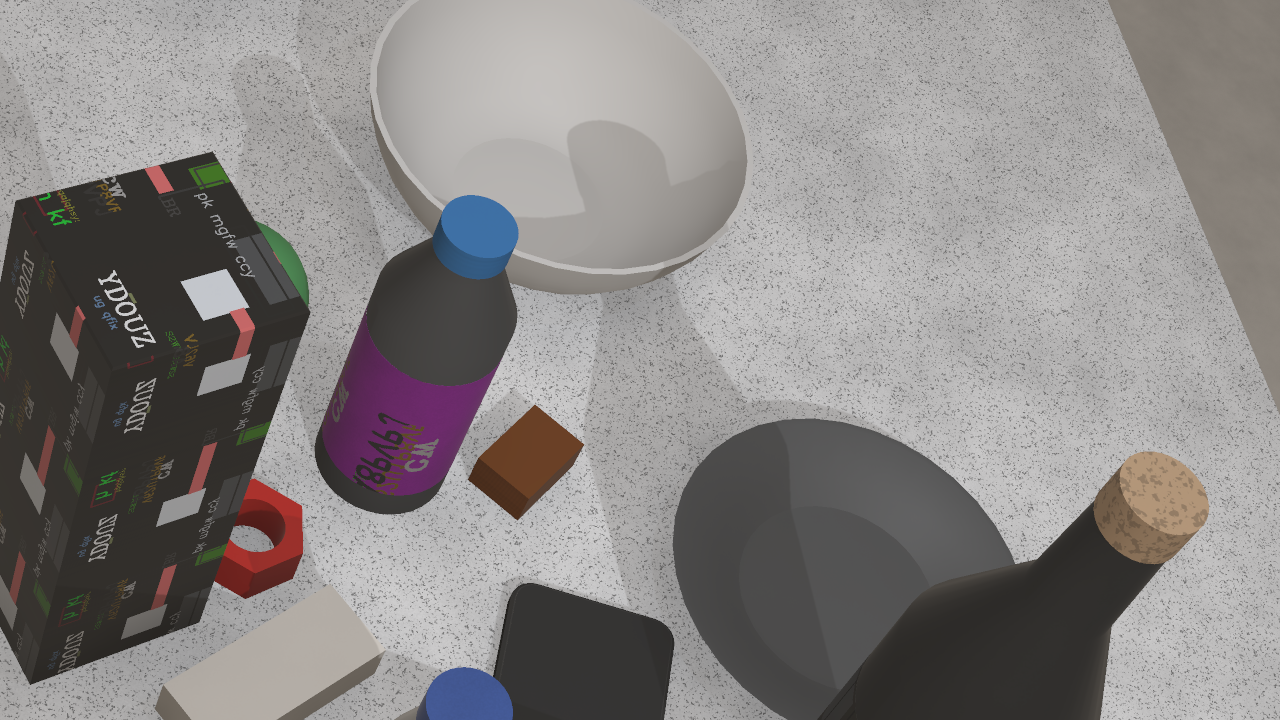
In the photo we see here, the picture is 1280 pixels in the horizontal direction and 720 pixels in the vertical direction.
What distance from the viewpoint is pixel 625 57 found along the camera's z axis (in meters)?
1.132

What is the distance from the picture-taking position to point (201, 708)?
881 mm

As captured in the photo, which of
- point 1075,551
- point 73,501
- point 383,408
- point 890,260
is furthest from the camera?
point 890,260

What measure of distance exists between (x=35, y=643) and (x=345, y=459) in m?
0.154

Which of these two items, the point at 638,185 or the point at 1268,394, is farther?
the point at 1268,394

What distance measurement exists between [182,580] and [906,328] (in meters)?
0.410

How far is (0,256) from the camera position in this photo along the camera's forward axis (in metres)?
0.996

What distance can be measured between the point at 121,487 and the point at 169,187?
0.340 feet

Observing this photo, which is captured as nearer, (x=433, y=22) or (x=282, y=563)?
(x=282, y=563)

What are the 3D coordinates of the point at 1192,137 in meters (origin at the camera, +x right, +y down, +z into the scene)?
(0.581, -0.234, 2.473)

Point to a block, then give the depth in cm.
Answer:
(279,666), 90.2 cm

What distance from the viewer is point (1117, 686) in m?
1.054

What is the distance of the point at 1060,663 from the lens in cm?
75.4

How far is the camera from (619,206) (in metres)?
1.121

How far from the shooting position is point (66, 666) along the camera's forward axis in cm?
88.9

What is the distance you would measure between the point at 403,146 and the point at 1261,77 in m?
1.702

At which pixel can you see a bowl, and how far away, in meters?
(563, 133), 1.136 meters

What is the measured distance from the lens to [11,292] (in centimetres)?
78.3

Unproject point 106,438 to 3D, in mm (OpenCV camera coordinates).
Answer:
(-173, 25, 763)
